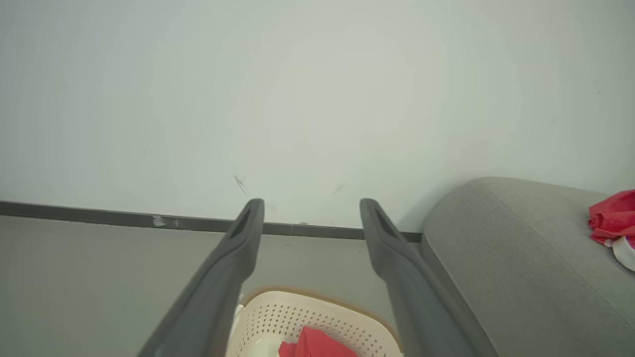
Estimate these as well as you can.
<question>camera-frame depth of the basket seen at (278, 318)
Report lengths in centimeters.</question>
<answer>43.9 centimeters</answer>
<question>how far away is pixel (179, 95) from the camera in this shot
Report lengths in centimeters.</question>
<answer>43.9 centimeters</answer>
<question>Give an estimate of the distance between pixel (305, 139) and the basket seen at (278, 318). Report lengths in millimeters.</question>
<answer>351 millimeters</answer>
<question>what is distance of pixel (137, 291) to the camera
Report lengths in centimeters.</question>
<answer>46.7 centimeters</answer>
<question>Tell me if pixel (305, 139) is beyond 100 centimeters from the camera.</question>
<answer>no</answer>
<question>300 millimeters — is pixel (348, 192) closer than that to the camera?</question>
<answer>no</answer>
